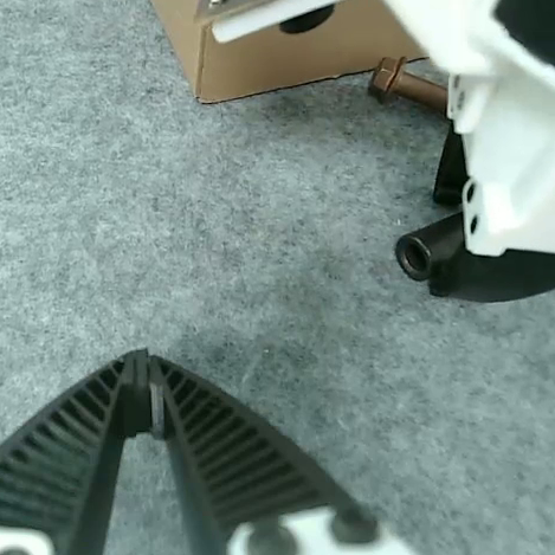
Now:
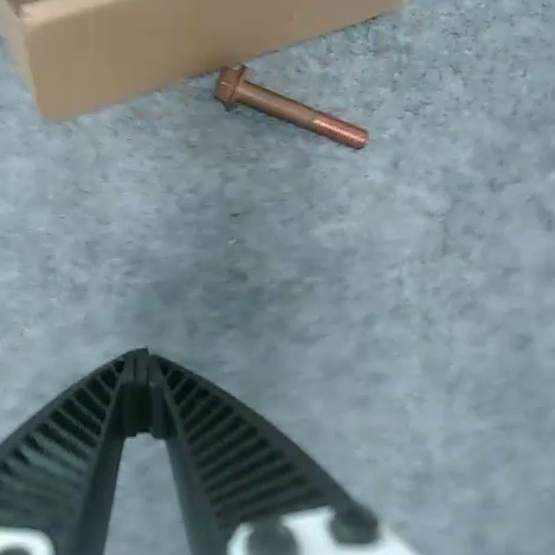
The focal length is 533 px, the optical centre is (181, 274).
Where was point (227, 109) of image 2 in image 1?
[382, 103]
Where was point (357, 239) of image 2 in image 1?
hidden
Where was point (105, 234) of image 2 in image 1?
[258, 206]
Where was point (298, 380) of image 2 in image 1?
[492, 378]
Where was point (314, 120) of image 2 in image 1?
hidden
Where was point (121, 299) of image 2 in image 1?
[275, 270]
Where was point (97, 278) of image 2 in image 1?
[249, 246]
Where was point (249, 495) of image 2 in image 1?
on the gripper
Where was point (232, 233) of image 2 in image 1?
[396, 215]
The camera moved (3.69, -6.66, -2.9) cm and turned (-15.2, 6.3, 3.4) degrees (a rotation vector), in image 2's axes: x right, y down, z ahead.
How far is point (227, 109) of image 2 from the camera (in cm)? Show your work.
Match in image 1: (382, 103)
Lens distortion: small
Corrected for the turn = (382, 103) rotated by (15.2, -6.3, -3.4) degrees = (324, -74)
Shift in y = -74 - 109 = -183 px
Pixels from centre = -74 - 274 = -348 px
Depth = (focal length · move down - pixels from centre · move ahead) / shift = (533 · (-6.66) - (-348) · (-2.9)) / (-183) = (-3549.78 - 1009.2) / (-183) = -4558.98 / (-183) = 24.9 cm
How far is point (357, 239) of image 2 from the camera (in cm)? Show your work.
Match in image 1: hidden, so can't triangulate
Depth ≈ 24.6 cm
